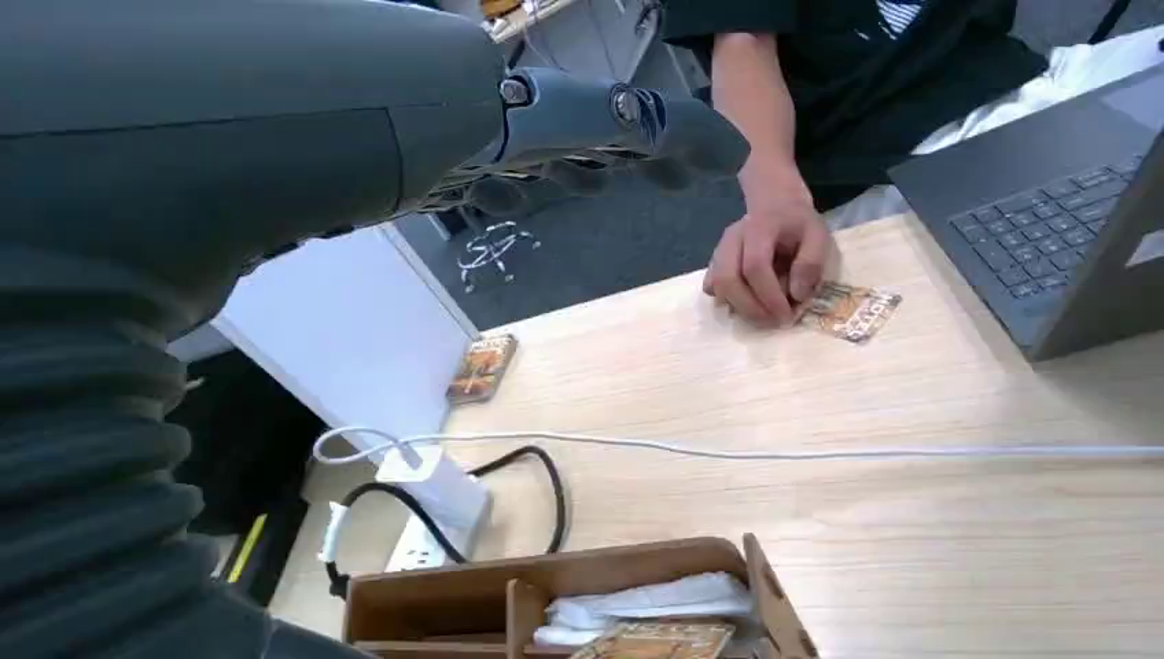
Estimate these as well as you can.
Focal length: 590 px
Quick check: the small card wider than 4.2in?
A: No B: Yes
A
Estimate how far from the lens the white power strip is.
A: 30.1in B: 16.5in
B
